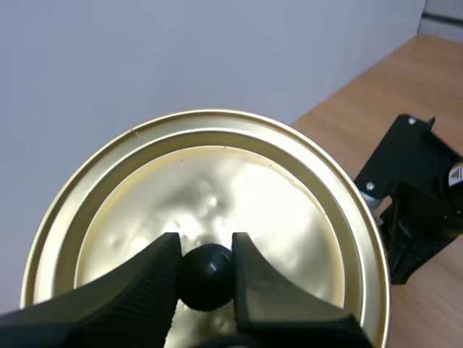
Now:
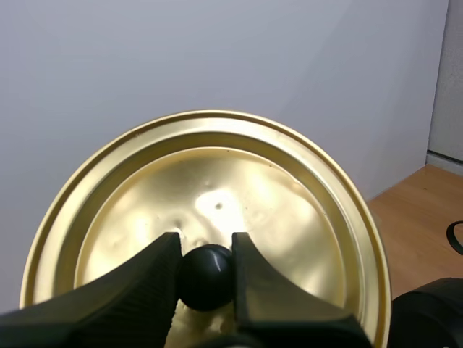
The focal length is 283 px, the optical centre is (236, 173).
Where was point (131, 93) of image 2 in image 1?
out of view
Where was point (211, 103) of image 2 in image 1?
out of view
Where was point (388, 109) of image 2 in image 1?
out of view
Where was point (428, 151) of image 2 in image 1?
[423, 15]
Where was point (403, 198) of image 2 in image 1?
[391, 74]
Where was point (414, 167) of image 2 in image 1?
[405, 36]
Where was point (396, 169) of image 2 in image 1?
[386, 37]
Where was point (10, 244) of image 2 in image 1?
out of view
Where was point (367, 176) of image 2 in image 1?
[352, 45]
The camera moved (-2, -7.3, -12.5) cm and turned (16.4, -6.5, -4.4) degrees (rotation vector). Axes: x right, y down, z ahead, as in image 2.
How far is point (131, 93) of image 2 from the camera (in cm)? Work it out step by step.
Match in image 1: out of view, so can't triangulate
Estimated depth ≈ 33.6 cm
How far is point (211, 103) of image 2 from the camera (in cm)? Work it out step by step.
Match in image 1: out of view, so can't triangulate
Estimated depth ≈ 39.2 cm
